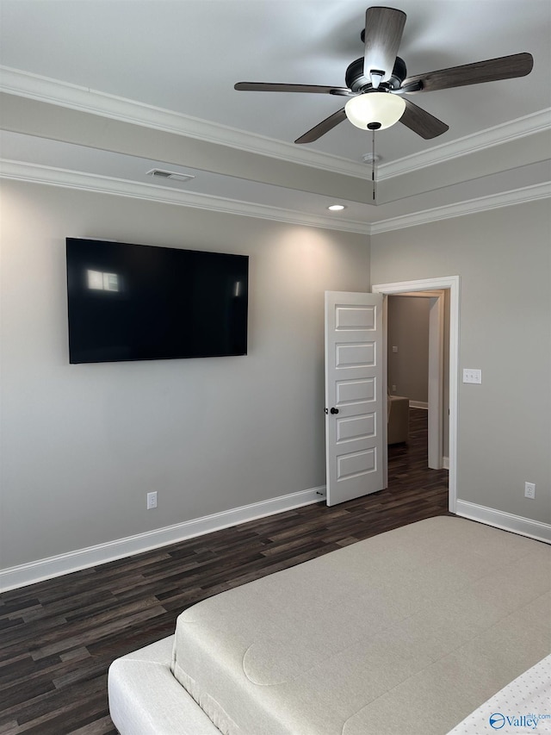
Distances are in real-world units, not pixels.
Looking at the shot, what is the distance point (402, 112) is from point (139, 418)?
2665 millimetres

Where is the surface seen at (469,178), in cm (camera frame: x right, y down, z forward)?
(134, -130, 354)

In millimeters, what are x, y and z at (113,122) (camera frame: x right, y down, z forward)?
(-928, -1399, 2930)

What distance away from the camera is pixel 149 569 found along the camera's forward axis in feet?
11.6

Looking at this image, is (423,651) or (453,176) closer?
(423,651)

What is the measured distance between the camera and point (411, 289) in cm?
482

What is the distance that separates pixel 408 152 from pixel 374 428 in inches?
101

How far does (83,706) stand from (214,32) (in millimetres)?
3053

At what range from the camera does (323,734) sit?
53.1 inches

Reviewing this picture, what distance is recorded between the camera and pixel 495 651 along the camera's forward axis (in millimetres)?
1660

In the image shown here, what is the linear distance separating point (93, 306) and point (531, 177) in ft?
10.2

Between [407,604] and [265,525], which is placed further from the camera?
[265,525]

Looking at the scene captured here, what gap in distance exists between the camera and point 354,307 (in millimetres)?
4852

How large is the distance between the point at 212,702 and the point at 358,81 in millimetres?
2531

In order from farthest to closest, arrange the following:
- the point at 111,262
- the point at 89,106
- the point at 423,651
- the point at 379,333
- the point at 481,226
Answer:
the point at 379,333, the point at 481,226, the point at 111,262, the point at 89,106, the point at 423,651

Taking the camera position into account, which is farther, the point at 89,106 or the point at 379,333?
the point at 379,333

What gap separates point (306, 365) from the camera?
4762 millimetres

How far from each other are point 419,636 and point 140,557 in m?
2.51

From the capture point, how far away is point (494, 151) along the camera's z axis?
3363 millimetres

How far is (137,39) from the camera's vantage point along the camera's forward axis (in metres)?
2.32

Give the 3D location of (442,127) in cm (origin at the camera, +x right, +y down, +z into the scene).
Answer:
(78, -113, 241)

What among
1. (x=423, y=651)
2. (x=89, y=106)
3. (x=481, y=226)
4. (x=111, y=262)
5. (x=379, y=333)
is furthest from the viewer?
(x=379, y=333)

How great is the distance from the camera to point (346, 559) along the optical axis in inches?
92.1
